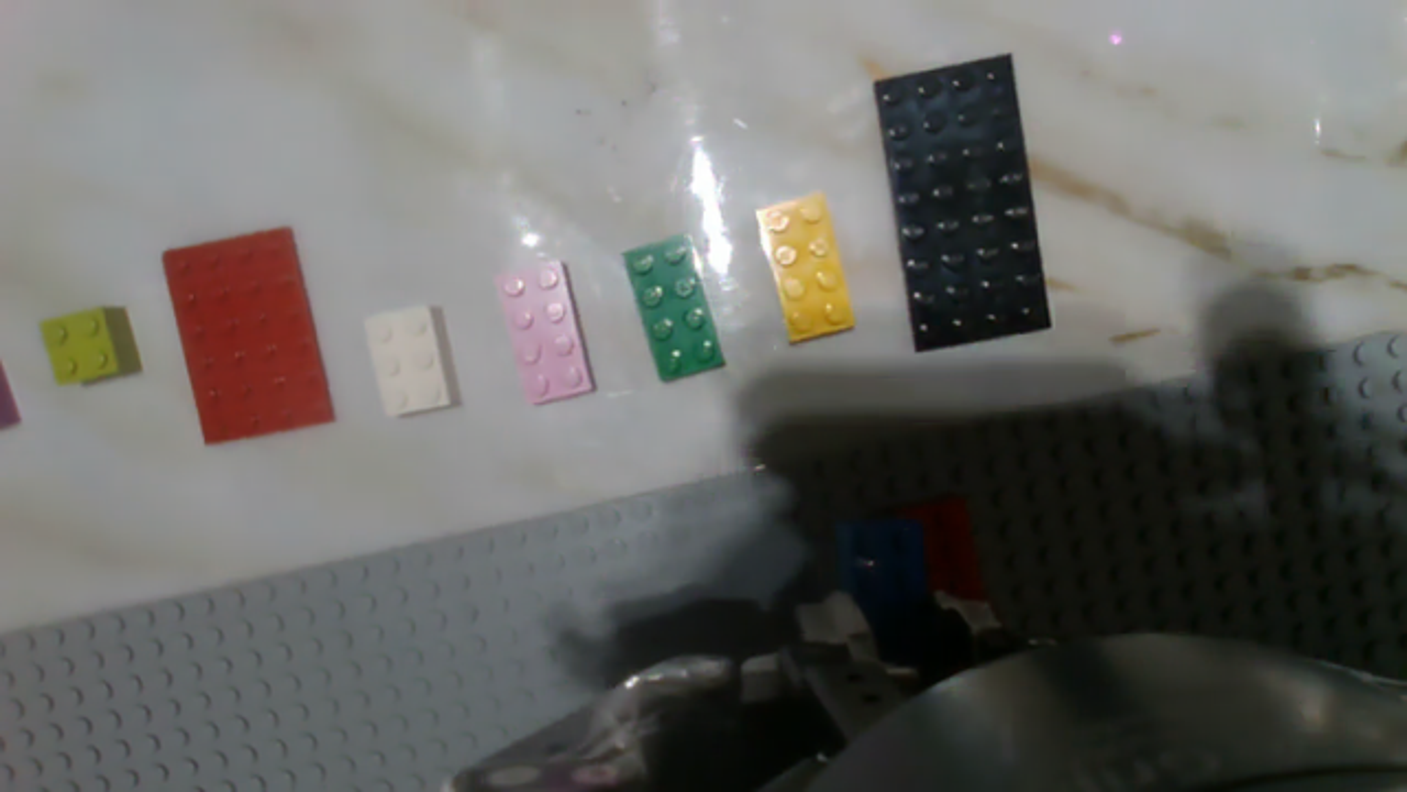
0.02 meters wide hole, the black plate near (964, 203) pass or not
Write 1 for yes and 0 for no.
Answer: 0
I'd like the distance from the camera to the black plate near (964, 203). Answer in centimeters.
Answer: 23.4 centimeters
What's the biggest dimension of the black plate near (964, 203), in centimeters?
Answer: 6.4 centimeters
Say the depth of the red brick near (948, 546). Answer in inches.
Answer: 9.2 inches
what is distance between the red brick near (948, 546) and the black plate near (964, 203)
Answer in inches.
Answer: 3.2 inches
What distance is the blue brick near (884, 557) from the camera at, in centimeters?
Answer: 21.0 centimeters
